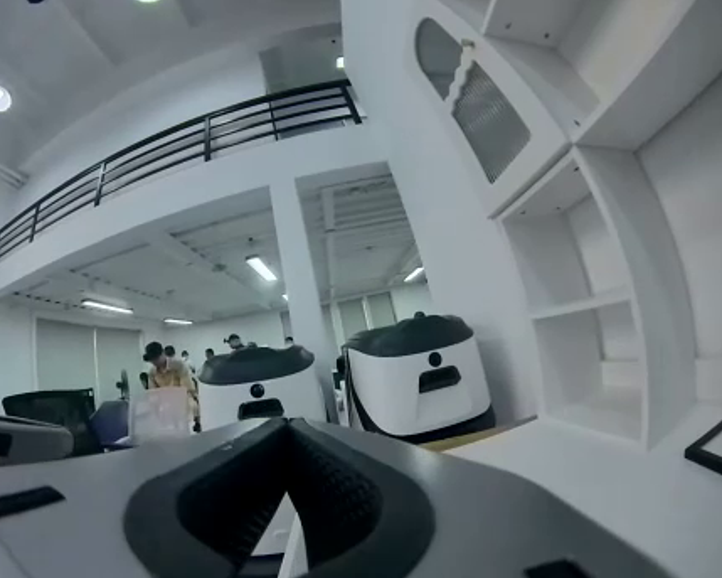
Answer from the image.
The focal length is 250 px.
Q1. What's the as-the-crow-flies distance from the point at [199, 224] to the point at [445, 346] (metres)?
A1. Best guess: 2.81 metres.

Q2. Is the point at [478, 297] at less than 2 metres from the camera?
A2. Yep

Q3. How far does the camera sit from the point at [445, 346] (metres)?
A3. The camera is 0.96 metres from the point at [445, 346].

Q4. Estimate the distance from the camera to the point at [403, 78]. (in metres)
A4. That's 1.27 metres.

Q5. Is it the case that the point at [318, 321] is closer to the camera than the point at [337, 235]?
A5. Yep

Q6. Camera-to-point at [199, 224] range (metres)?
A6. Depth: 2.48 metres.

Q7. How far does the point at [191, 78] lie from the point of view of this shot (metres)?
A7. 2.44 metres or so.

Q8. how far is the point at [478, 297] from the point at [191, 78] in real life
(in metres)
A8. 4.33 metres or so.

